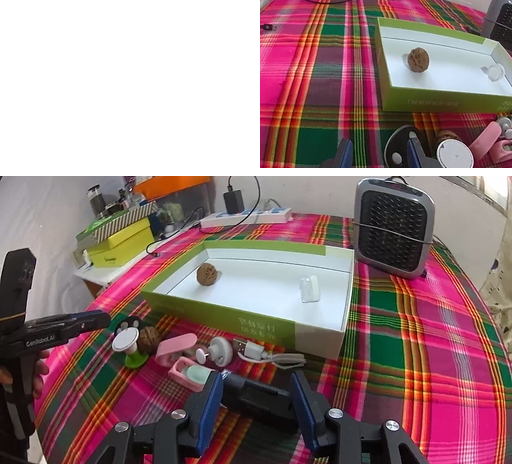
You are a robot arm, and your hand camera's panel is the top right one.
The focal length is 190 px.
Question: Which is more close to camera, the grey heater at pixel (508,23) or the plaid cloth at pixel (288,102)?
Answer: The plaid cloth is closer to the camera.

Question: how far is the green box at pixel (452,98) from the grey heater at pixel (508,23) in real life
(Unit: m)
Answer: Roughly 0.271m in a straight line.

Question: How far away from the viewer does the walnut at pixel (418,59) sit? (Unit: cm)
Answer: Looks like 22.4cm.

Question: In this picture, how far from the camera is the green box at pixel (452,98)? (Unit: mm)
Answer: The depth is 181mm.

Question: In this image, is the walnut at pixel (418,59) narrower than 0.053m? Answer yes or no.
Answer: yes

